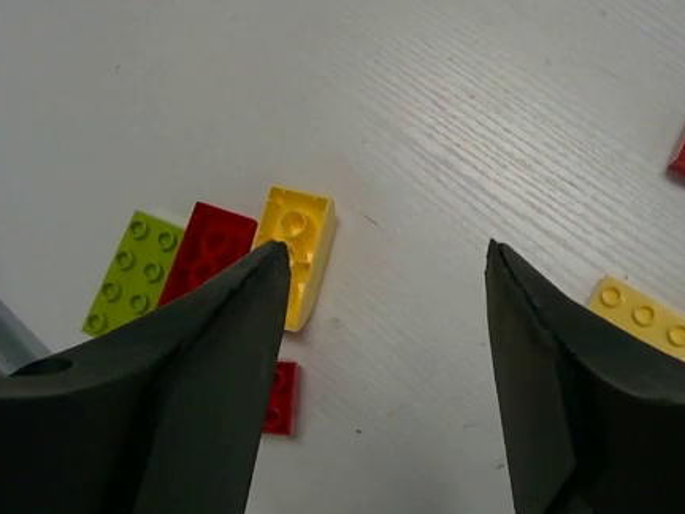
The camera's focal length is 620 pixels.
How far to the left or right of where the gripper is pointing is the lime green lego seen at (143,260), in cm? left: 12.6
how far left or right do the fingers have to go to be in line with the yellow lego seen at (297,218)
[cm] left: 5.0
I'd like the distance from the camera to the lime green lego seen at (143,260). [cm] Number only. 30.2
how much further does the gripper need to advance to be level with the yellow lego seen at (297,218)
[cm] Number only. 9.5
